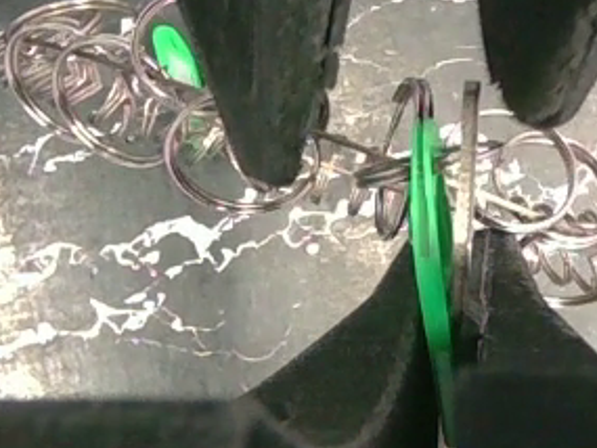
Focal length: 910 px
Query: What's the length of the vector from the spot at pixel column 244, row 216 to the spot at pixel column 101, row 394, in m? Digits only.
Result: 0.073
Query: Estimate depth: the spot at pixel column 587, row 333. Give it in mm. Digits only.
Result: 343
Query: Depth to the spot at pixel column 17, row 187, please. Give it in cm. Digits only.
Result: 32.0
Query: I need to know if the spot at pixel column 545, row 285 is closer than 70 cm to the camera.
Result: yes
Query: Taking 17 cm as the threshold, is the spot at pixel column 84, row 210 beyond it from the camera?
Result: yes
